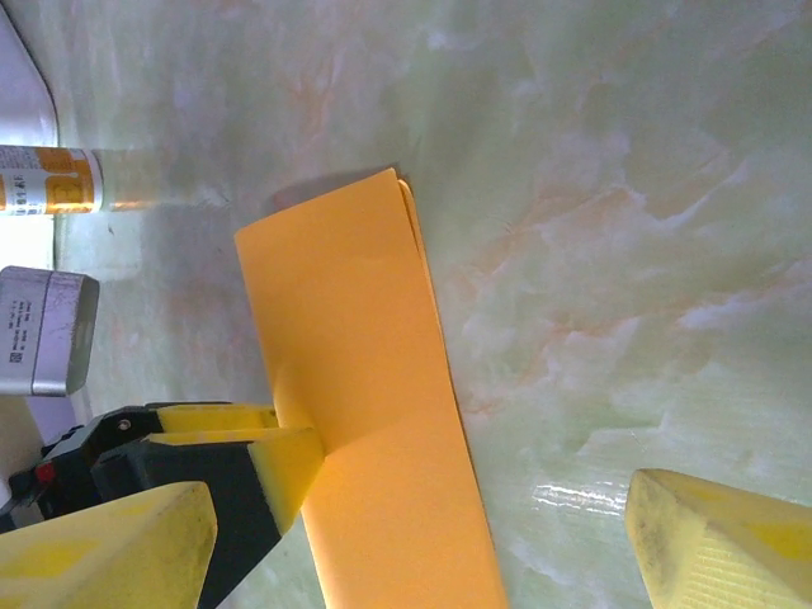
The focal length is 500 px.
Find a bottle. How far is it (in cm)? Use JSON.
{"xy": [43, 180], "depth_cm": 35.6}
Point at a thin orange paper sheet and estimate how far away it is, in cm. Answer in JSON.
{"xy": [334, 267], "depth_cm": 19.3}
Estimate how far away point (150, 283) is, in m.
0.35
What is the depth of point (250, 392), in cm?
27.8
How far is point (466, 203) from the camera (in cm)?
15.6
